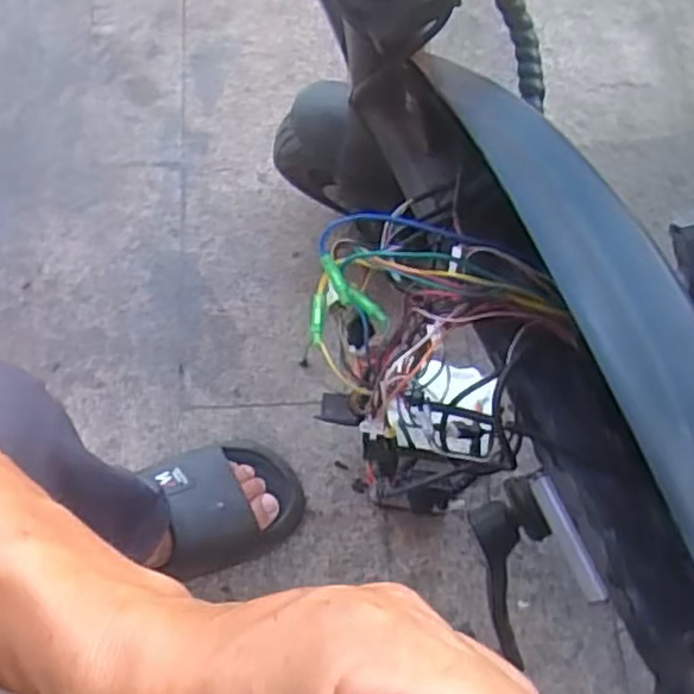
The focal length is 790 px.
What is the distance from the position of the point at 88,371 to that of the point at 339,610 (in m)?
0.674

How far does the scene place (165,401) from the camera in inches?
31.48

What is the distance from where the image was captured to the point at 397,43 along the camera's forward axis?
40.7 centimetres

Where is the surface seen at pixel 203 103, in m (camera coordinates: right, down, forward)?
(-0.168, -0.284, 0.928)

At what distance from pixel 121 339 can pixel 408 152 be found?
421 millimetres

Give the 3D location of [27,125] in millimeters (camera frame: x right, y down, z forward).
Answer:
(-364, -253, 903)

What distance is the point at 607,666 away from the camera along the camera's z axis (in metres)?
0.713

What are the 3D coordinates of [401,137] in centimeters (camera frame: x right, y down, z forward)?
(3.5, -13.5, 51.5)

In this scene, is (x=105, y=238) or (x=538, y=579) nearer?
(x=538, y=579)

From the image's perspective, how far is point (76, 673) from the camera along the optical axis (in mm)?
204

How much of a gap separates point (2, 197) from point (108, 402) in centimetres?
27.2

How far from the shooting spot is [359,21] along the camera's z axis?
16.01 inches

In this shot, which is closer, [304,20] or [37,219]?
[37,219]

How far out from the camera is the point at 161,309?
2.738 feet

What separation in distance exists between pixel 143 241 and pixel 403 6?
0.541m

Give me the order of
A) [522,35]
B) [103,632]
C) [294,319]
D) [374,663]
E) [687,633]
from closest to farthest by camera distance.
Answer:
[374,663]
[103,632]
[687,633]
[522,35]
[294,319]

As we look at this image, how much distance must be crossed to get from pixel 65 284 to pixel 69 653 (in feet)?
2.257

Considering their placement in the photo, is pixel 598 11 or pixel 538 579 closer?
pixel 538 579

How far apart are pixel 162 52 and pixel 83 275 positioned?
0.995 ft

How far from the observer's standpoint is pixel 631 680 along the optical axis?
71.1cm

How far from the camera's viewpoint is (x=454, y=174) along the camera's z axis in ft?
1.569

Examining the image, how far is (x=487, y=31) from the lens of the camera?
0.993 m

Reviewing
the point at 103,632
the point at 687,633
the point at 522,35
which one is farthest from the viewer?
the point at 522,35
